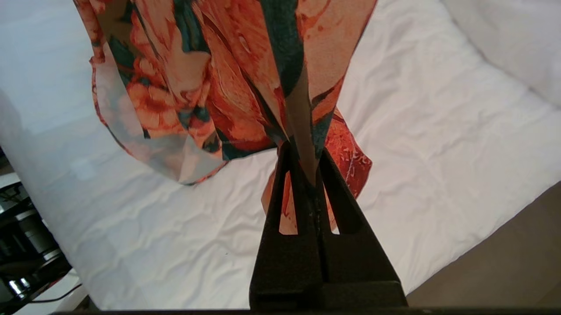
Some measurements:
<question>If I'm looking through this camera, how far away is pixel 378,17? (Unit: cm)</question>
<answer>Somewhere near 68.4 cm.</answer>
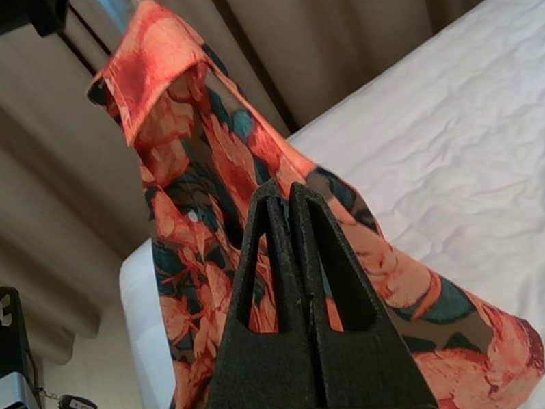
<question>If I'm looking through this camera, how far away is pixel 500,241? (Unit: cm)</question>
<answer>Somewhere near 66.6 cm.</answer>
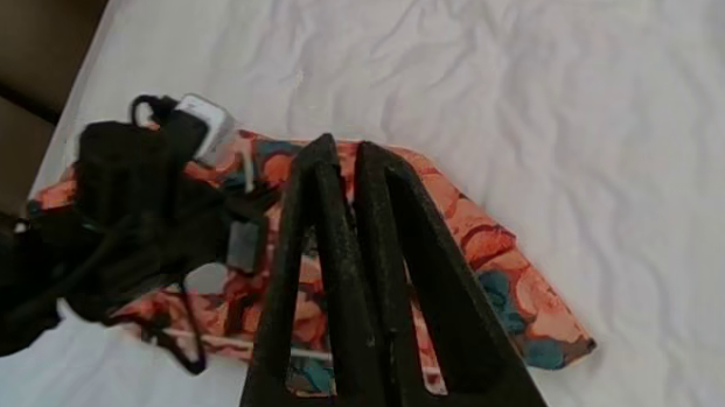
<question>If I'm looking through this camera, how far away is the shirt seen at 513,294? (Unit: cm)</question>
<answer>Somewhere near 71.6 cm.</answer>
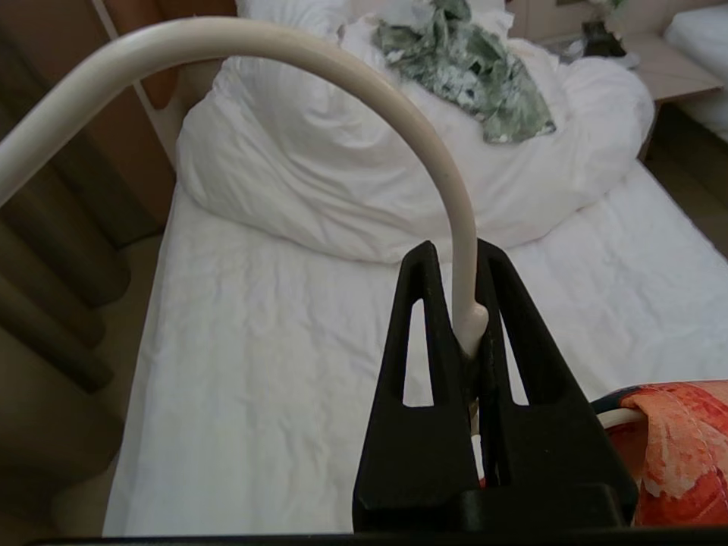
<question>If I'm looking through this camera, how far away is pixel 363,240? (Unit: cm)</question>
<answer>Somewhere near 104.8 cm.</answer>
